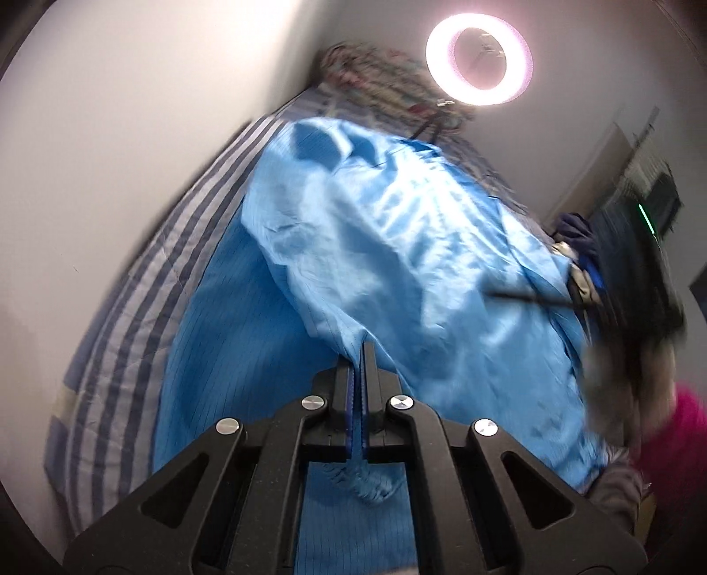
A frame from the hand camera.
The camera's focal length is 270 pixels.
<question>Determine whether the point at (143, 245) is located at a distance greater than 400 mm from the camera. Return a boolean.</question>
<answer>false</answer>
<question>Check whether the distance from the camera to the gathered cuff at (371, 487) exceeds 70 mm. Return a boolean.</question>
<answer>true</answer>
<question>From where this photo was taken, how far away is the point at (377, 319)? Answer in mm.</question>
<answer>~250 mm</answer>
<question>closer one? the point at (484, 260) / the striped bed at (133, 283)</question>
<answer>the striped bed at (133, 283)</answer>
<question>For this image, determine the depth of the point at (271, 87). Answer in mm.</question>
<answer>~523 mm</answer>
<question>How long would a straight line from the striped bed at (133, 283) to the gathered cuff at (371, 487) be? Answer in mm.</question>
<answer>~256 mm</answer>
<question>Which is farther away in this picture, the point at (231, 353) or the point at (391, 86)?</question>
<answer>the point at (391, 86)</answer>
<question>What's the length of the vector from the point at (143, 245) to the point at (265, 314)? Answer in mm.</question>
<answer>~162 mm</answer>
